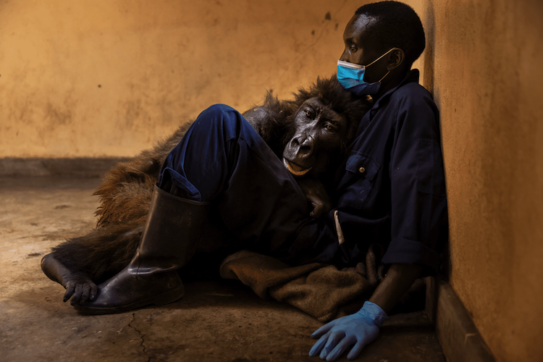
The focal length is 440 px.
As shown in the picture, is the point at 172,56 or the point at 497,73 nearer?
the point at 497,73

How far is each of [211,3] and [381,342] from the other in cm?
382

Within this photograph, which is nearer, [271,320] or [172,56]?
[271,320]

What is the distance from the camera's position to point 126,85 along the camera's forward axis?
4.39 meters

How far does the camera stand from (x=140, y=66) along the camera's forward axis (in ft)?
14.3

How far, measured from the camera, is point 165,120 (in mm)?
4434

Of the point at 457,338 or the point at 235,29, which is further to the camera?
the point at 235,29

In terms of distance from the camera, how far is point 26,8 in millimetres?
4266

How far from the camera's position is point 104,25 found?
4.31 meters

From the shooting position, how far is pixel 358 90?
1726 mm

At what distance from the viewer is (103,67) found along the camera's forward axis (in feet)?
14.3

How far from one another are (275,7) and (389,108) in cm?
310

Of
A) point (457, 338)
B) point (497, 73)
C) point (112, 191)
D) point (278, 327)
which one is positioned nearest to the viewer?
point (497, 73)

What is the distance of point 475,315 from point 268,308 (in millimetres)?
702

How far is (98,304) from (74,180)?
3059 millimetres

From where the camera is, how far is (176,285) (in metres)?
1.55

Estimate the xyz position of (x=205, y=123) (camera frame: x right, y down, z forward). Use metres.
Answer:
(-0.23, -0.20, 1.51)

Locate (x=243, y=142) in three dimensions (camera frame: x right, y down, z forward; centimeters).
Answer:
(-10, -13, 149)

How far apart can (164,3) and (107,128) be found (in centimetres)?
137

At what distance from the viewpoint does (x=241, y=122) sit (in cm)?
153

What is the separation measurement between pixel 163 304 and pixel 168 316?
91 mm

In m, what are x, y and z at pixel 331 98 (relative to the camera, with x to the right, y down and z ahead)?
(0.24, -0.33, 1.74)

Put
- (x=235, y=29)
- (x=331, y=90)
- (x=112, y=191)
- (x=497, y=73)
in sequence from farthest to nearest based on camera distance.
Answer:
(x=235, y=29) > (x=112, y=191) > (x=331, y=90) > (x=497, y=73)
